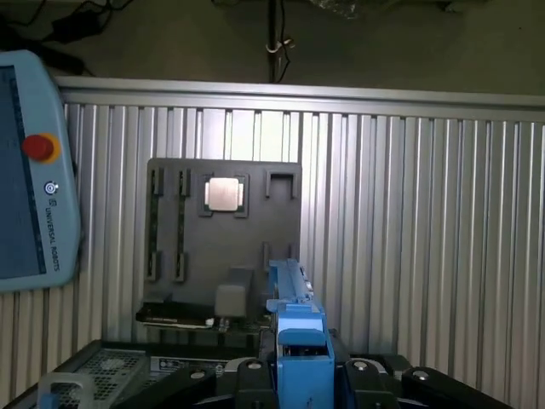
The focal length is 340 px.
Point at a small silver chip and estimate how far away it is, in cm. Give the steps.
Position in the image: (224, 192)
Edge pixels: (205, 194), (243, 194)
Apparent size = 243 - 205 = 38 px
Physical size ~ 4.8 cm
Depth = focal length * physical size / apparent size = 340 * 4.8 / 38 = 42.9 cm
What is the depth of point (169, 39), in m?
1.286
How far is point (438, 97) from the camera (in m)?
0.457
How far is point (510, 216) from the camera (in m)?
0.459
